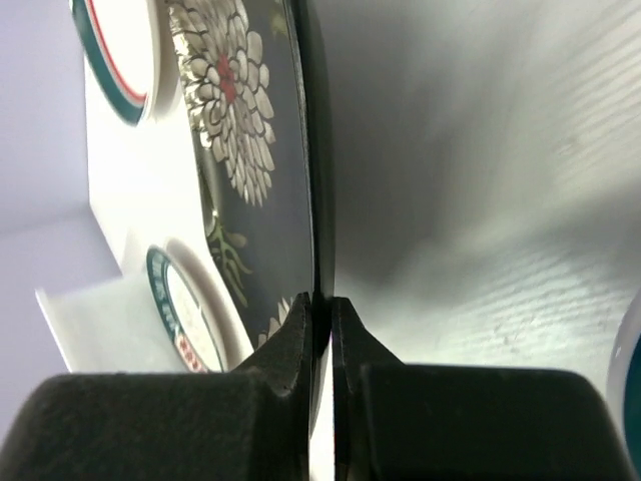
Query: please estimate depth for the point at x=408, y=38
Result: about 15.1 cm
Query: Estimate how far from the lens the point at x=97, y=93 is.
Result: about 54.0 cm
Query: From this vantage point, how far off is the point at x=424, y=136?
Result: about 16.0 cm
